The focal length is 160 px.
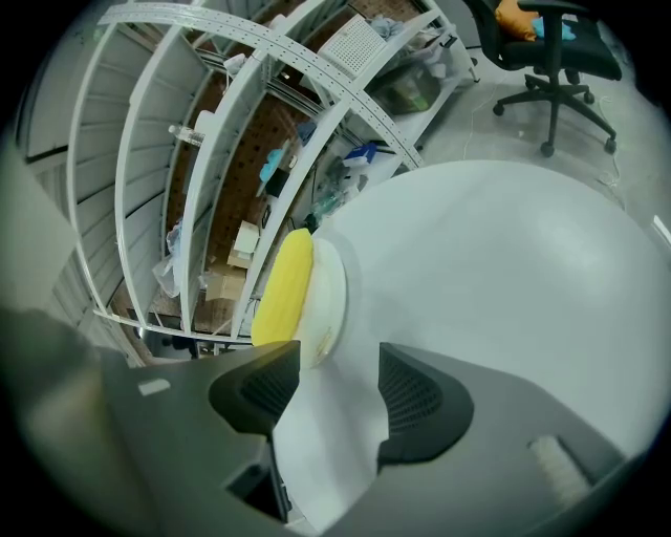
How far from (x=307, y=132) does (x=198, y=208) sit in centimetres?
73.5

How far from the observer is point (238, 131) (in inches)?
30.74

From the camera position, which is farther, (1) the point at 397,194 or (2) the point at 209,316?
(2) the point at 209,316

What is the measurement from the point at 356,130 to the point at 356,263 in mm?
1410

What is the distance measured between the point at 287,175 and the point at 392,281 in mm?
822

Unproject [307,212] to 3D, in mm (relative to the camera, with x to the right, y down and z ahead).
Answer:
(-259, -472, 1328)

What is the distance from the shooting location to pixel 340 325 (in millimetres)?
127

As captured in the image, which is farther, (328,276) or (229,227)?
(229,227)

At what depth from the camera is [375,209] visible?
0.441 ft

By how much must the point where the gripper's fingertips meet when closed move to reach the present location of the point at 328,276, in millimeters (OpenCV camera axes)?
(-2, -43, 51)

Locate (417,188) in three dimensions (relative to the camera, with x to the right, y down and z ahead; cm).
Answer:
(6.1, -6.0, 10.6)

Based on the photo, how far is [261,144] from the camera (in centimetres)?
94.9

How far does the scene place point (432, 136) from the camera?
0.765 m

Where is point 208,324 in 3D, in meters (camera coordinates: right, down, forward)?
(-1.926, 0.867, 1.897)

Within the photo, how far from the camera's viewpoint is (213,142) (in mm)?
432

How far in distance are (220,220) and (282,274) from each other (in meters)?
1.461

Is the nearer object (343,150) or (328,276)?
(328,276)

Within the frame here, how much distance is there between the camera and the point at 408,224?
10.6 cm

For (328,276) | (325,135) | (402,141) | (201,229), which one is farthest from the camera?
(201,229)

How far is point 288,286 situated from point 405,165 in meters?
1.008

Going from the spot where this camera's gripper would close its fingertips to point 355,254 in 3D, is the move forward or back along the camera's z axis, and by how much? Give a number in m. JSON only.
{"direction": "forward", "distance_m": 0.032}

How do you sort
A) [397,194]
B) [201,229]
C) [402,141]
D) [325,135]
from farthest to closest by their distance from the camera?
1. [201,229]
2. [402,141]
3. [325,135]
4. [397,194]

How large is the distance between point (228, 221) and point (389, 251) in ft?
5.079

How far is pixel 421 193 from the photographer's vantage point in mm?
103

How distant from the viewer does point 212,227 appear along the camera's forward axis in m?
1.179

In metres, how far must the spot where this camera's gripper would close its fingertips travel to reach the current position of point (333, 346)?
0.025

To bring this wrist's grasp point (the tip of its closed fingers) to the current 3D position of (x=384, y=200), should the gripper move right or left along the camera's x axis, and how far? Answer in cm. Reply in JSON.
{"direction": "right", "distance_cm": 4.8}
